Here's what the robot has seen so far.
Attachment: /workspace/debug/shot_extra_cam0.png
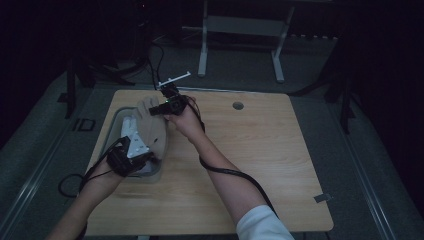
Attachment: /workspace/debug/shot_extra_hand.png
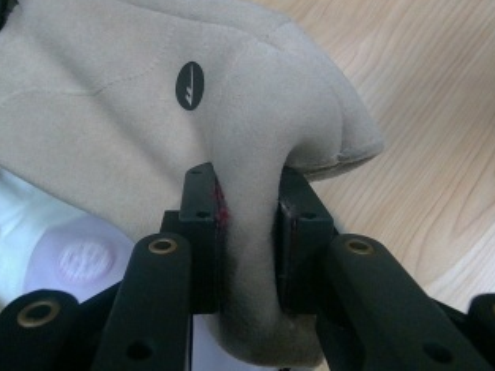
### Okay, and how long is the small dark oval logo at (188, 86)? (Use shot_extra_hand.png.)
I'd put the small dark oval logo at (188, 86) at 0.6 inches.

